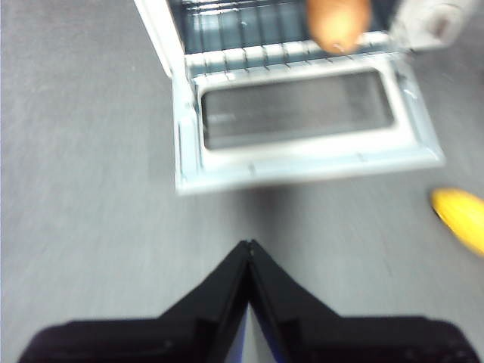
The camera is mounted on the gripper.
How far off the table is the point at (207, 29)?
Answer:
4.4 centimeters
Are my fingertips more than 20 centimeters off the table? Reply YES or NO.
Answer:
YES
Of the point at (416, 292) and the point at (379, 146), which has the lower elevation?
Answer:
the point at (416, 292)
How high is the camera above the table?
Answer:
40.2 centimeters
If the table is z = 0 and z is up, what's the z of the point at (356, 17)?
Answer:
10.9 centimeters
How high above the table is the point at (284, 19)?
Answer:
3.8 centimeters
